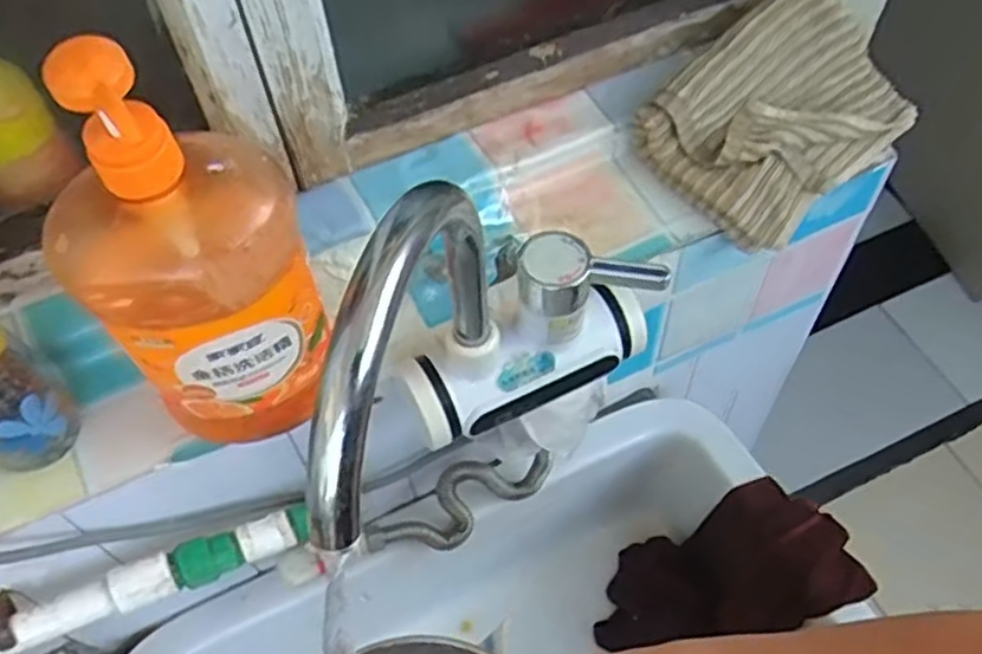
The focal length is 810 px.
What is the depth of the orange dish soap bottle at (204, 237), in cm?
42.9
